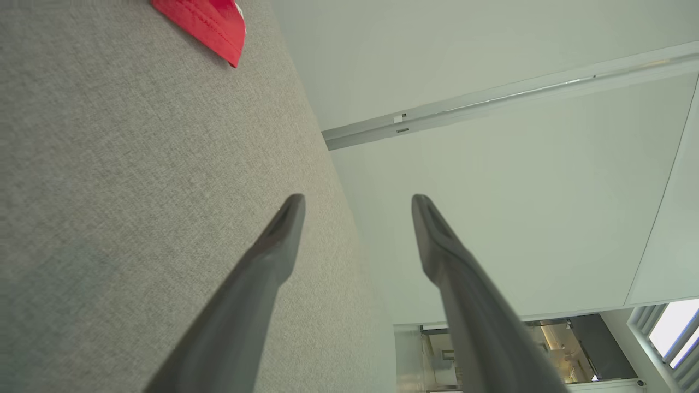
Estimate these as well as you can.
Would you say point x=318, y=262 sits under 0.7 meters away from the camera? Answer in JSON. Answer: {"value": true}
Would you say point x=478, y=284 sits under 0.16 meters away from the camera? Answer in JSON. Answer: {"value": true}
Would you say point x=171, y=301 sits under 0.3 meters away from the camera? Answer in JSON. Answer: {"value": true}
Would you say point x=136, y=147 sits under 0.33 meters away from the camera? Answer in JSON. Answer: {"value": true}
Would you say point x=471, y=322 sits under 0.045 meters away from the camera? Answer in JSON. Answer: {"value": false}
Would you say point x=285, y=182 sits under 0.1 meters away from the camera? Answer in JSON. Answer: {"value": false}
